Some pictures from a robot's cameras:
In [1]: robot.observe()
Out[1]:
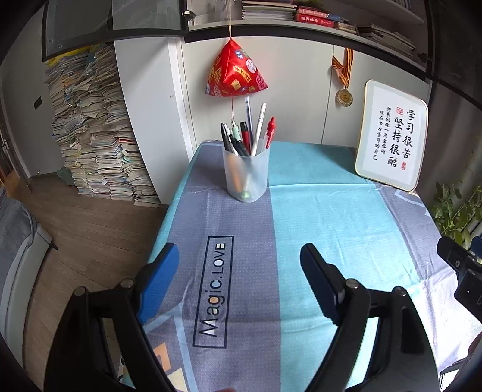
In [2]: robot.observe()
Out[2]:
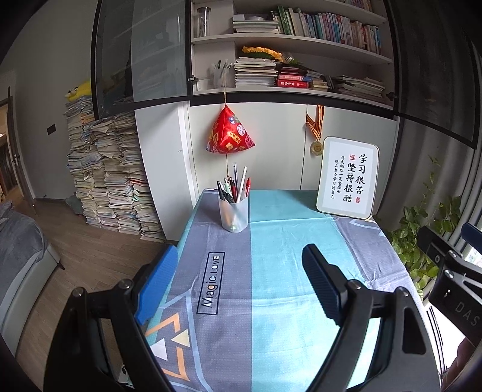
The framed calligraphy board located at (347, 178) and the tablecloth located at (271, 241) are 31.0 cm apart.
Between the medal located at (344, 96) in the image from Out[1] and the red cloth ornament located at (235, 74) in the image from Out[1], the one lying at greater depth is the medal.
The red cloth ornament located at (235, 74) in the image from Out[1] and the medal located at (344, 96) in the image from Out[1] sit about 40.7 cm from each other.
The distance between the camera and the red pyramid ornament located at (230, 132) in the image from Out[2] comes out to 66.8 cm.
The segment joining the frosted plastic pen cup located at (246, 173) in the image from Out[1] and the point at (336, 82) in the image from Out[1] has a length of 54.7 cm.
